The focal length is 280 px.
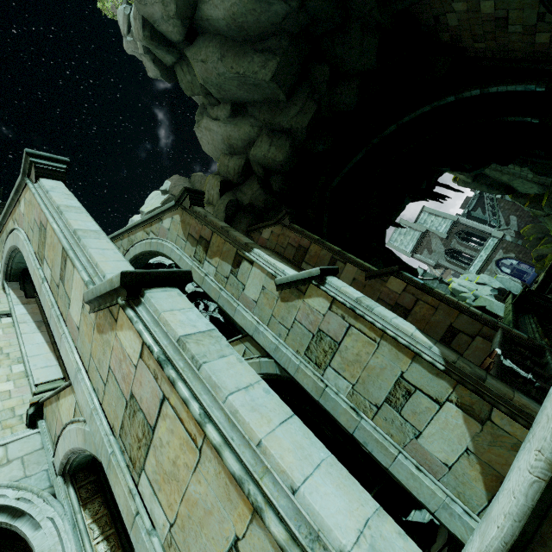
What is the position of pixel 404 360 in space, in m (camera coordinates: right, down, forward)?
(2.47, 1.61, 5.30)

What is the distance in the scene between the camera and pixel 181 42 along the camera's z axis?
12.6 m

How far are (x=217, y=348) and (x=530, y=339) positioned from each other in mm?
10280

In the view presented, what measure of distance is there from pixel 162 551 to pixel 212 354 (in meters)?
2.16

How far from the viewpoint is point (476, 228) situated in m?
42.6

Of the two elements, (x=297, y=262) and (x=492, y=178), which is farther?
(x=492, y=178)

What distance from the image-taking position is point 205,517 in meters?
2.38

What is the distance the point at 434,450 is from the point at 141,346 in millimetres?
5361

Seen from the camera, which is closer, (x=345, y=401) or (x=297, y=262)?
(x=345, y=401)

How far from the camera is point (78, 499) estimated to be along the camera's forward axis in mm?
5680

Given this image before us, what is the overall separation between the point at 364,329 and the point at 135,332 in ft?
14.4

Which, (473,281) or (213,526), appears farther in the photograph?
(473,281)

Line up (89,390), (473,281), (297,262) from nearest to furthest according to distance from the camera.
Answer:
(89,390) < (297,262) < (473,281)

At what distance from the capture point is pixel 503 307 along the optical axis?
34.5 meters

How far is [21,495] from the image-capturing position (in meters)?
5.59

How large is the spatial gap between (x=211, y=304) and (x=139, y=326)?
1263 centimetres

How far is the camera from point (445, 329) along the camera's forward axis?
9.89 meters

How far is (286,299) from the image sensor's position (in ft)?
23.4

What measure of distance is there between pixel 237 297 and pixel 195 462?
5.98 meters

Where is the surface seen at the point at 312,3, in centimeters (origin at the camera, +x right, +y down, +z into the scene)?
(122, -905, 915)

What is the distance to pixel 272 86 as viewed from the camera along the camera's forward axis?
11.9 metres

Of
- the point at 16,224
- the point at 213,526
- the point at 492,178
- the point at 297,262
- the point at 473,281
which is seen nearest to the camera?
the point at 213,526

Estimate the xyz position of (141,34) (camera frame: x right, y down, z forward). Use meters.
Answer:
(-6.03, -10.84, 12.41)
